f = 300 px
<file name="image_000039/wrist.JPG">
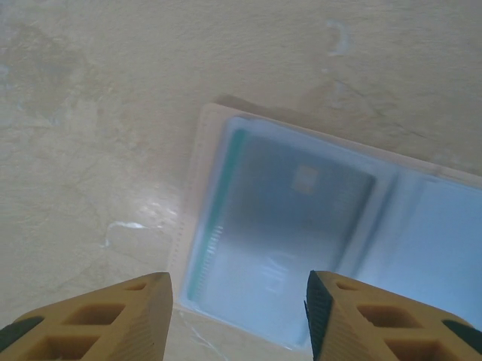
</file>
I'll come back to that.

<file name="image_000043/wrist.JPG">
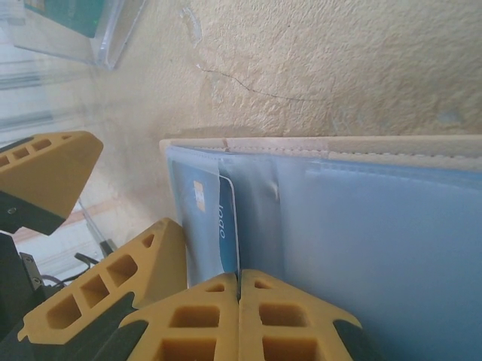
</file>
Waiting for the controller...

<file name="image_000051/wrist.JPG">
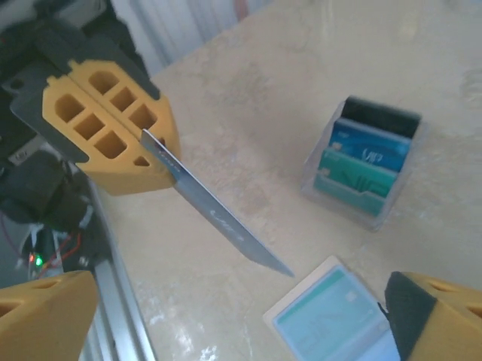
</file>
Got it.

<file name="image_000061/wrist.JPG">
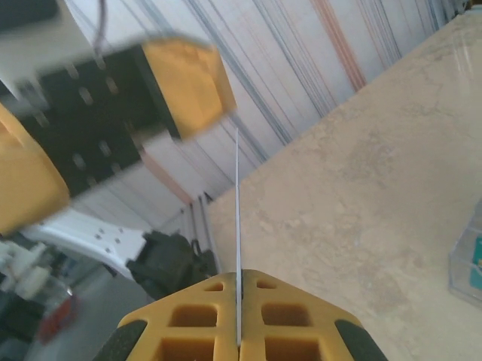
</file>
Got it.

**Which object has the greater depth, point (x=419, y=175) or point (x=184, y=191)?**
Point (x=184, y=191) is the farther one.

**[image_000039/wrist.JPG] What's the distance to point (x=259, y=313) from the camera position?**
Roughly 5.7 inches from the viewpoint.

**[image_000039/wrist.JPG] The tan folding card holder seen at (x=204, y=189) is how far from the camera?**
Looks like 5.7 inches.

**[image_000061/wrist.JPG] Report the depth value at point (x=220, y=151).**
About 29.0 inches from the camera.

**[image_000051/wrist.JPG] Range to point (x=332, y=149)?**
That's 14.0 inches.

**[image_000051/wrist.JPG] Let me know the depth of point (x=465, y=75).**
Maybe 16.7 inches.

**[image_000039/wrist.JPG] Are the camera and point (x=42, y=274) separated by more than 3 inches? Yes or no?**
yes

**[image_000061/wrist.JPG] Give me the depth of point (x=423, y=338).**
Around 11.4 inches.

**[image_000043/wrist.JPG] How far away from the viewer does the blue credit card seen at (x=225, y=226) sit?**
It's about 4.0 inches away.

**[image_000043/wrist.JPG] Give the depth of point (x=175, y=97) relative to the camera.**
Somewhere near 5.0 inches.

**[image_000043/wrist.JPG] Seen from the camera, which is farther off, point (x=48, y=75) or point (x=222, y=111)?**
Point (x=48, y=75) is farther.

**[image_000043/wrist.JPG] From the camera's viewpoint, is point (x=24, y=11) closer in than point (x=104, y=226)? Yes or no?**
yes

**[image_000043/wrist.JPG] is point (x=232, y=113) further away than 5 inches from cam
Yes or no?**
no

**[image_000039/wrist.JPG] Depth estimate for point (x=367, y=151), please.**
Maybe 5.0 inches.

